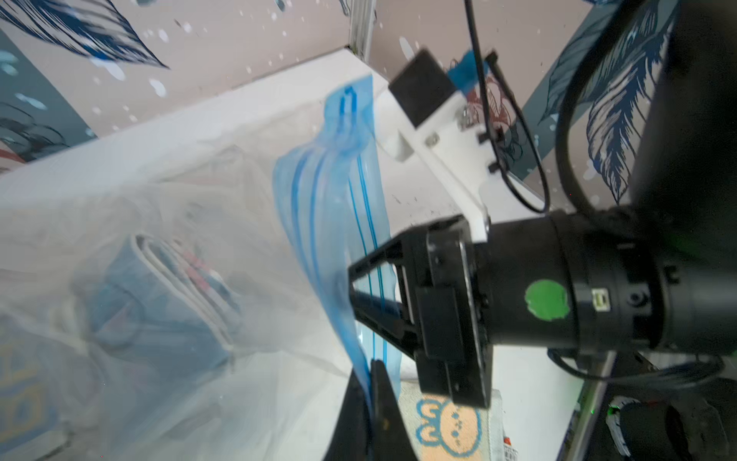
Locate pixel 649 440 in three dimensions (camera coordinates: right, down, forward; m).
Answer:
(0.295, 0.210, 0.269)

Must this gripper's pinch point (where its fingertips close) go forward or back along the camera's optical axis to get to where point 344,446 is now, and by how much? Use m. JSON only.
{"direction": "back", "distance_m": 0.035}

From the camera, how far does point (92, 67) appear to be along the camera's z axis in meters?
0.370

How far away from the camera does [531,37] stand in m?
0.411

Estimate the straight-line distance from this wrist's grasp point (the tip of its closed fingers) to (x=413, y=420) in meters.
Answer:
0.214

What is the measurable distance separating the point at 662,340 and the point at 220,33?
624mm

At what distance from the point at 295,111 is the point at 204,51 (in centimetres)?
17.7

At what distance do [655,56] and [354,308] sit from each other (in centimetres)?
48.1

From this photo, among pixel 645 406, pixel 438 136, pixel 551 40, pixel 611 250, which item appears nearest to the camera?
pixel 611 250

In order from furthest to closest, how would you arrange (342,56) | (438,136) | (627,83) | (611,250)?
(342,56)
(627,83)
(438,136)
(611,250)

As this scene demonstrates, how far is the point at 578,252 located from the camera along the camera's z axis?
0.326 feet

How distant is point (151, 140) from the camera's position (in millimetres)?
408

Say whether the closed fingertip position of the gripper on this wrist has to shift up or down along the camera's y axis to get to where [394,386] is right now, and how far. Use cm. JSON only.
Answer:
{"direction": "down", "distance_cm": 10.9}

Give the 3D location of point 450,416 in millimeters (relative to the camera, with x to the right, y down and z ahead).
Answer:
(86, 183, 265)

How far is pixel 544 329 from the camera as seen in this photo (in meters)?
0.101

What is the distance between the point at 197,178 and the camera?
0.386 meters

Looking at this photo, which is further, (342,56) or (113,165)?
(342,56)

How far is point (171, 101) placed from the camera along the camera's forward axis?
0.462 meters

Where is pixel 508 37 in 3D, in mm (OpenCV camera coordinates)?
(238, -295, 432)

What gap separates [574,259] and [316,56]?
2.224 feet

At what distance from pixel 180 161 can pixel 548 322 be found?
481 millimetres

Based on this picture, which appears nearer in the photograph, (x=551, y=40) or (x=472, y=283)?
(x=472, y=283)

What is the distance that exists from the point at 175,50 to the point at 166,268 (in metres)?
0.348

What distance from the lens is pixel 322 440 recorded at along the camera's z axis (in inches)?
10.12

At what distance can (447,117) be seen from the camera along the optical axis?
13.5 centimetres

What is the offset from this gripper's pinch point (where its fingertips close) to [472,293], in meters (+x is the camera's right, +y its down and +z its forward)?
(0.042, -0.025, 0.009)
